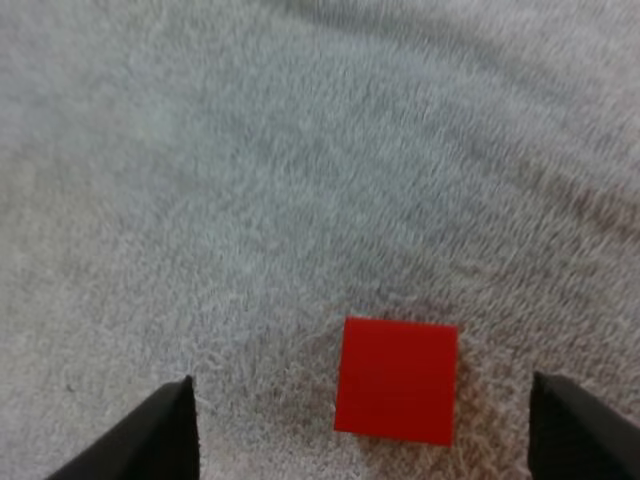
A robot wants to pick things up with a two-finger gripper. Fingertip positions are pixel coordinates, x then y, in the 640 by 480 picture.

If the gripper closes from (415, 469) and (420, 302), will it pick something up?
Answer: Yes

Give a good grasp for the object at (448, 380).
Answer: [[322, 372], [486, 391]]

